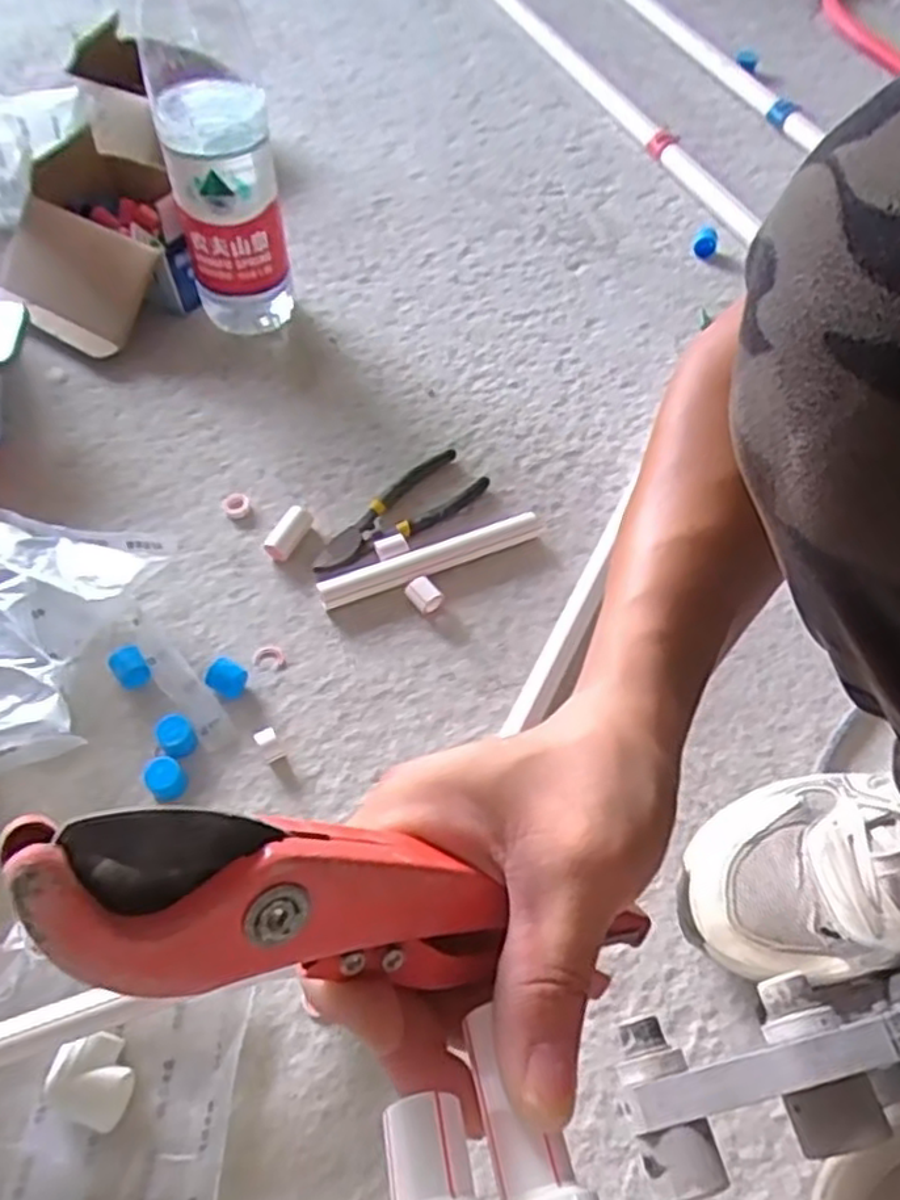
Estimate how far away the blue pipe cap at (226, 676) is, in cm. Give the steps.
Edge pixels: (226, 656), (226, 701)
Real size across the line of sight ≈ 3.1 cm
Size in the image = 701 - 656 = 45 px
Focal length ≈ 830 px
Depth = focal length · real size / size in the image = 830 · 3.1 / 45 = 57.2 cm
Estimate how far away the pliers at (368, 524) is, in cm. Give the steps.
Edge pixels: (317, 575), (482, 479)
Real size across the line of sight ≈ 15.1 cm
Size in the image = √((482 - 317)² + (575 - 479)²) = 191 px
Depth = focal length · real size / size in the image = 830 · 15.1 / 191 = 65.6 cm
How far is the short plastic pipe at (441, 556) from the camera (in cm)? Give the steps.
Edge pixels: (320, 598), (540, 523)
Real size across the line of sight ≈ 17.7 cm
Size in the image = √((540 - 320)² + (598 - 523)²) = 232 px
Depth = focal length · real size / size in the image = 830 · 17.7 / 232 = 63.3 cm
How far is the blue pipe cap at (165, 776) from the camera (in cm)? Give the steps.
Edge pixels: (165, 755), (165, 803)
Real size across the line of sight ≈ 3.1 cm
Size in the image = 803 - 755 = 48 px
Depth = focal length · real size / size in the image = 830 · 3.1 / 48 = 53.6 cm
